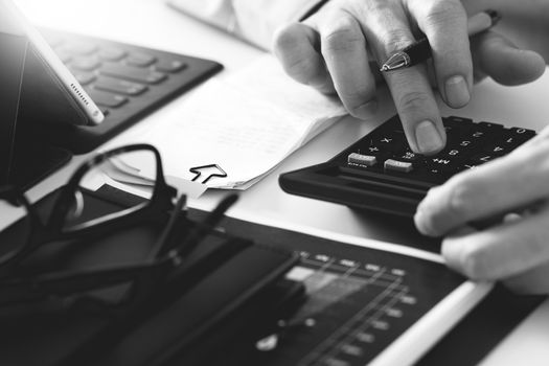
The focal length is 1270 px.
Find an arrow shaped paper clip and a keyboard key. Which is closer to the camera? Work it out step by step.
Arrow shaped paper clip: at (210, 176), depth ≈ 73.5 cm
Keyboard key: at (133, 73), depth ≈ 87.7 cm
Comparison: 73.5 < 87.7
Closer to the camera: arrow shaped paper clip
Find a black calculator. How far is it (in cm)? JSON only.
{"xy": [401, 166], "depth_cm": 67.4}
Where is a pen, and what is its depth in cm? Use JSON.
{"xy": [426, 49], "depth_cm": 74.6}
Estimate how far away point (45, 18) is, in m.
1.022
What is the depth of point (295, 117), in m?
0.794
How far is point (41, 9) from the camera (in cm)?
105.4
